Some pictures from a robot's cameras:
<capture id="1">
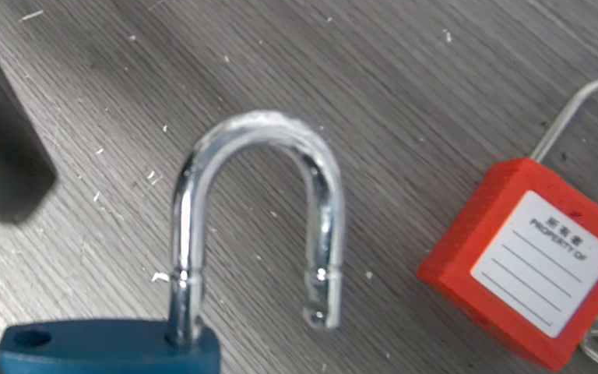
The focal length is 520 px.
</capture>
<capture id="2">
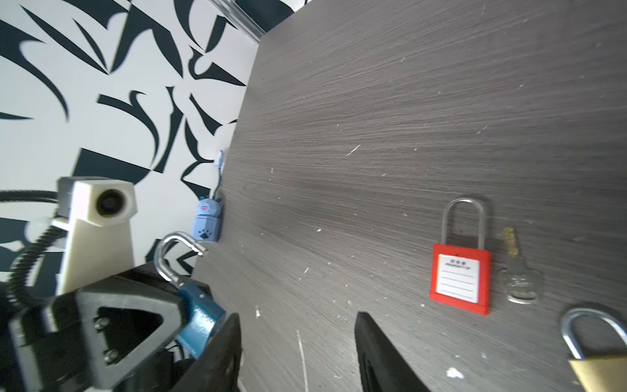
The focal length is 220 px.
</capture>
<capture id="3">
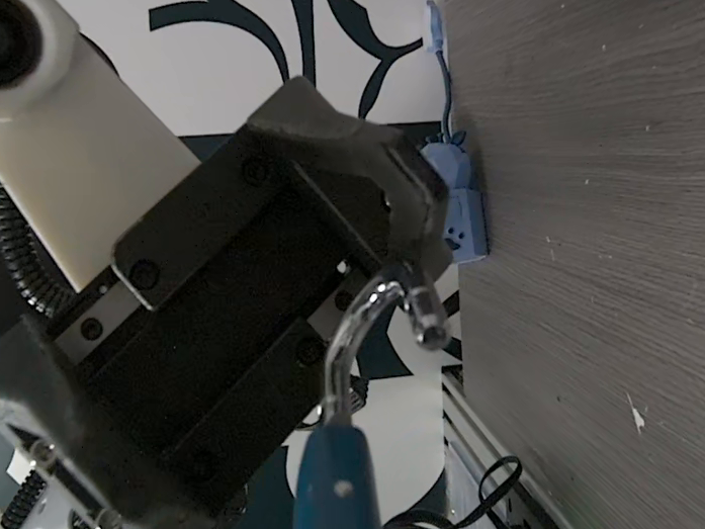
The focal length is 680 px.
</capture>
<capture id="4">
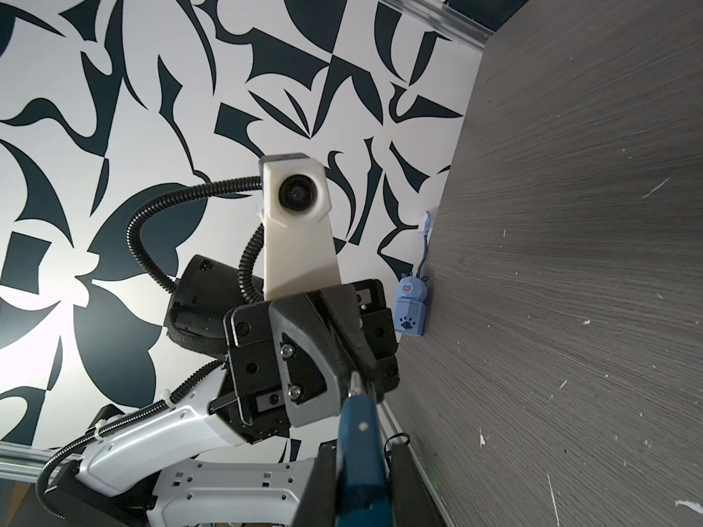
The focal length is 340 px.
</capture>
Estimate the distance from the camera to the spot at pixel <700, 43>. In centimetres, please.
Approximately 26.9 centimeters
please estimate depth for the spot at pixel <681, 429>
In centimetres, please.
Approximately 21.2 centimeters
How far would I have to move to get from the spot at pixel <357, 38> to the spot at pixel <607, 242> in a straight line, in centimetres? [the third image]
Approximately 41.0 centimeters
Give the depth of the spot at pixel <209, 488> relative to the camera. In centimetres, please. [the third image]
Approximately 17.8 centimeters
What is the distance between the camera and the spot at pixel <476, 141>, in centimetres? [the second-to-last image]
Approximately 59.4 centimeters
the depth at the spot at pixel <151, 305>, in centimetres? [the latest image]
Approximately 67.8 centimeters
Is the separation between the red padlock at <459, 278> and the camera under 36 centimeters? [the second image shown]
Yes
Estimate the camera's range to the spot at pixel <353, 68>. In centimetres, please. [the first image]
Approximately 20.6 centimeters
